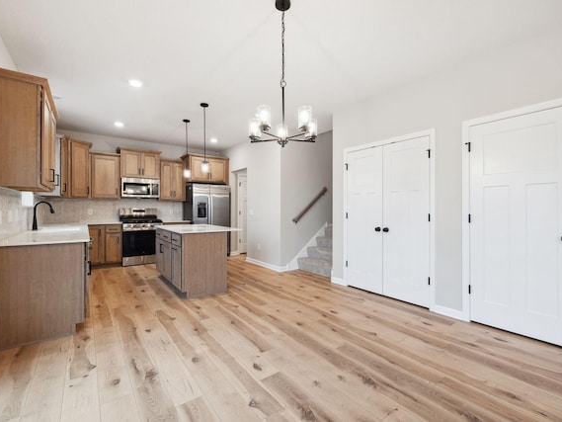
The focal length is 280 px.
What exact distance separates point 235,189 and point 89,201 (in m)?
3.14

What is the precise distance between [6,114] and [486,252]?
4610 millimetres

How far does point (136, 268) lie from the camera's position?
5.55 m

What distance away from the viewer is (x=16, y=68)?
3103 mm

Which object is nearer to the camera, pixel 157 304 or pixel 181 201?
pixel 157 304

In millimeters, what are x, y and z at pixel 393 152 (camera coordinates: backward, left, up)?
(-3582, -1479, 765)

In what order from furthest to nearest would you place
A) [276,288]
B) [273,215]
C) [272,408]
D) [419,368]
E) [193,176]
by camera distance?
[193,176] → [273,215] → [276,288] → [419,368] → [272,408]

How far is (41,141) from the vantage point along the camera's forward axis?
251 centimetres

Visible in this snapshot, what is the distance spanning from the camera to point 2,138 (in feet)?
7.72

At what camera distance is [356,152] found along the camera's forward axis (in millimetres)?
4068

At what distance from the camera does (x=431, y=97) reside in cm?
320

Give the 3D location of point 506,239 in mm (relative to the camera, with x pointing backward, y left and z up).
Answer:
(-2662, -2216, -281)

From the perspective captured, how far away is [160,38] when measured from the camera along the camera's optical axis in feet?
8.47

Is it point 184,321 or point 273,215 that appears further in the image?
point 273,215

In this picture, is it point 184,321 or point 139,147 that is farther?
point 139,147

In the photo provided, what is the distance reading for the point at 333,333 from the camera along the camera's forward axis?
2.65m

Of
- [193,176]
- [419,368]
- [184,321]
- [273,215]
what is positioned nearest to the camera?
[419,368]

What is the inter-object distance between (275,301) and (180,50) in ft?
9.98

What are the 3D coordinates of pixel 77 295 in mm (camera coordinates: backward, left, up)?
(-2644, 1922, -793)

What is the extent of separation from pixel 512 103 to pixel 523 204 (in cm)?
97

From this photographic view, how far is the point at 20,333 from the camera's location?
7.98 ft

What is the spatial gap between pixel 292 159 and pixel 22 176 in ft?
13.1

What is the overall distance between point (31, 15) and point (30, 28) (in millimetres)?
216
